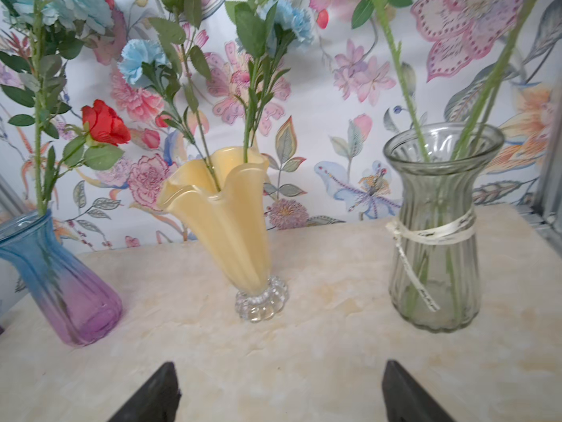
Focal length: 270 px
Could the fingertips reach the blue flower located at (x=141, y=52) by traveling at most 20 cm in a straight line? True or false? Answer: False
Does the yellow vase located at (x=223, y=216) need to move down or up in the image so that it reaches the blue flower located at (x=141, y=52)? Answer: up
what side of the gripper is the yellow vase located at (x=223, y=216) on, horizontally speaking, in this image? Answer: left
